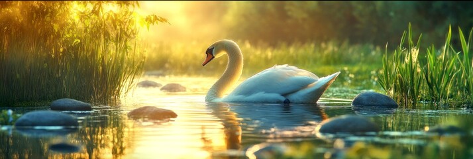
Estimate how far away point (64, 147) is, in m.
8.406
